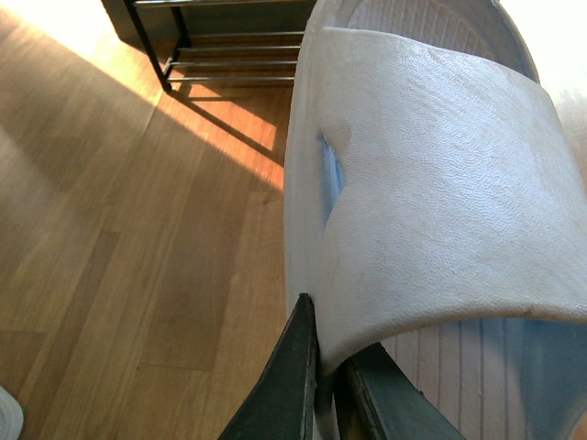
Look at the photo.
<question>ok so the point at (374, 44) and the point at (385, 227), which one is further away from the camera in this shot
A. the point at (385, 227)
B. the point at (374, 44)</question>
<answer>B</answer>
<question>Verify: the point at (181, 180) has smaller depth from the camera than the point at (455, 263).
A. No
B. Yes</question>
<answer>A</answer>
<question>Tell me how far into the scene the point at (72, 107) sits, measured from the camera.
A. 0.127 m
B. 0.802 m
C. 0.235 m
D. 0.434 m</question>
<answer>B</answer>
<question>Work out whether the point at (452, 21) or the point at (335, 392) is the more distant one.
A. the point at (335, 392)
B. the point at (452, 21)</question>
<answer>B</answer>
<question>Next, the distance between the point at (455, 263) and the point at (181, 180).
A. 0.315 m
B. 0.070 m
C. 0.149 m
D. 0.667 m</question>
<answer>D</answer>
<question>How far is the point at (335, 392) located from the point at (72, 107)?
A. 0.642 m
B. 0.926 m</question>
<answer>B</answer>
